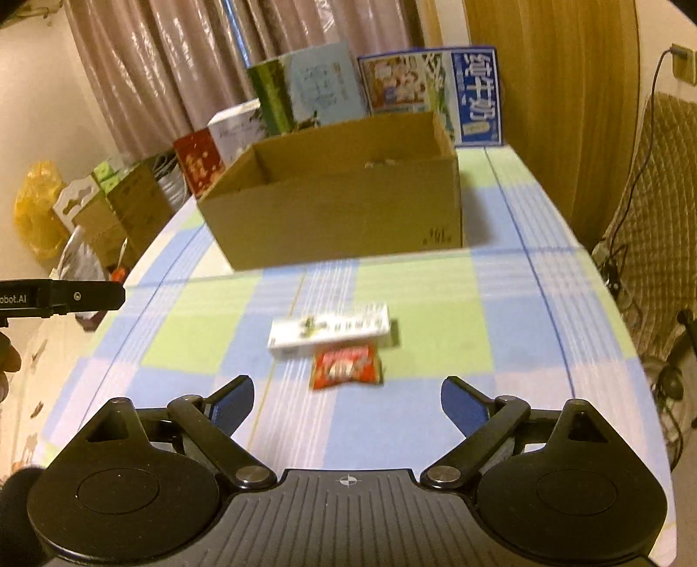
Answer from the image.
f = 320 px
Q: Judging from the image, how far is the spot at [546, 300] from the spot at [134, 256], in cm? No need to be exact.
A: 142 centimetres or so.
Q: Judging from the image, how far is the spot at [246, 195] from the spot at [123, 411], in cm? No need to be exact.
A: 36 centimetres or so.
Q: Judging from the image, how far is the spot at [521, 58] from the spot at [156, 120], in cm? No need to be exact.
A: 184 centimetres or so.
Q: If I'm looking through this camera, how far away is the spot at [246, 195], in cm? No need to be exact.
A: Its depth is about 38 centimetres.
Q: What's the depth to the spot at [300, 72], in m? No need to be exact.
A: Depth: 0.52 metres.
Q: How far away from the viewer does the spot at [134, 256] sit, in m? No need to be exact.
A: Close to 1.17 metres.
